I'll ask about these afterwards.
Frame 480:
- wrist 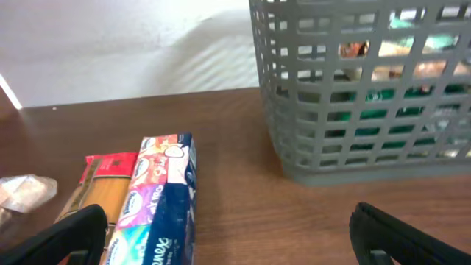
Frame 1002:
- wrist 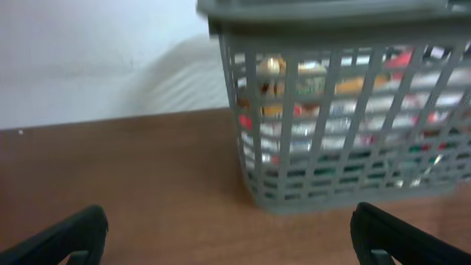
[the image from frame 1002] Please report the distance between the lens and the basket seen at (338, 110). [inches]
9 inches

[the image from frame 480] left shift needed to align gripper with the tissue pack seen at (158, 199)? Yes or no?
yes

